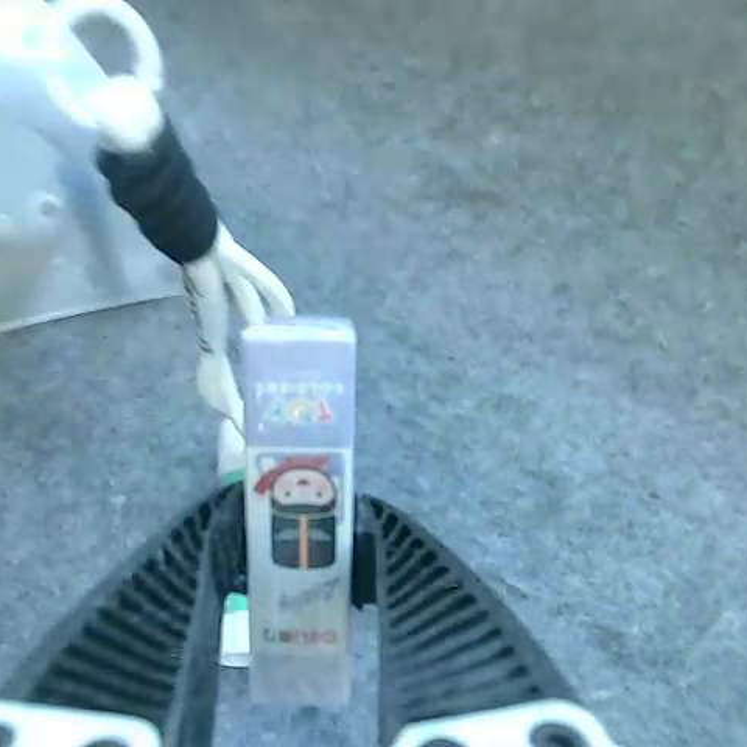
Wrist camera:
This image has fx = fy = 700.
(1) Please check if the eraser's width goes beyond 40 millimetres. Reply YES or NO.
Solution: NO
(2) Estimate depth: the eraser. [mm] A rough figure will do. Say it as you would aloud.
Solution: one hundred nine millimetres
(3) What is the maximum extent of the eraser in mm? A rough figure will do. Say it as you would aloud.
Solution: sixty-five millimetres
